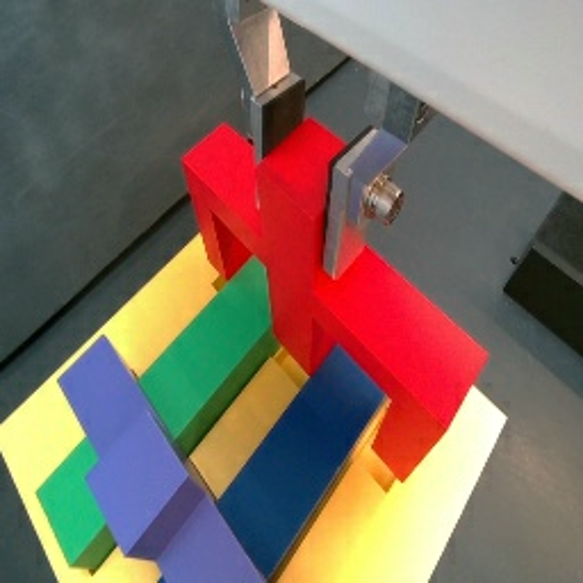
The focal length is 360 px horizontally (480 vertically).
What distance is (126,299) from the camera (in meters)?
0.33

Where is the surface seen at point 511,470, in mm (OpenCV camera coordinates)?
(167, 98, 261)

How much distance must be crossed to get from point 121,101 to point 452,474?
1.144 feet

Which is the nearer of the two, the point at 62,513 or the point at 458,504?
the point at 62,513

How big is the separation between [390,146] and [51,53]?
31.5 cm

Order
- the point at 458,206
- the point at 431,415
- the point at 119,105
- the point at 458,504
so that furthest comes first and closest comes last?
1. the point at 458,206
2. the point at 119,105
3. the point at 458,504
4. the point at 431,415

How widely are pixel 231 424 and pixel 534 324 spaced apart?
26.9 cm

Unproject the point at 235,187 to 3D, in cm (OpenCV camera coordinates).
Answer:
(-2.6, -4.2, 18.7)

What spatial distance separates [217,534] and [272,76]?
149 mm

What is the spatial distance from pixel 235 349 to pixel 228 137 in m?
0.09

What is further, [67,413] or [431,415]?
[67,413]

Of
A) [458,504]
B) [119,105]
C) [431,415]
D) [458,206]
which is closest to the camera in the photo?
[431,415]

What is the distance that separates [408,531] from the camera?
7.81 inches

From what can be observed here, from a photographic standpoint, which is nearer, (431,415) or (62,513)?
(431,415)

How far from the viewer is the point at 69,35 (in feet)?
0.99

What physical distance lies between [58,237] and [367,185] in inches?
11.75

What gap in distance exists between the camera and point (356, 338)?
0.15 metres

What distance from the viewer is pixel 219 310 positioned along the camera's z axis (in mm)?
226

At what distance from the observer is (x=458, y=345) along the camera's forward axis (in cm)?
14.5

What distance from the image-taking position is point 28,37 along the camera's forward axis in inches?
11.33

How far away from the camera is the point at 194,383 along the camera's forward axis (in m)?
0.21

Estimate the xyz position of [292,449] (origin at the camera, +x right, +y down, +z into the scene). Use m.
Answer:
(0.004, 0.063, 0.191)

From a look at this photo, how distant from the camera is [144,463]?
14.2 centimetres
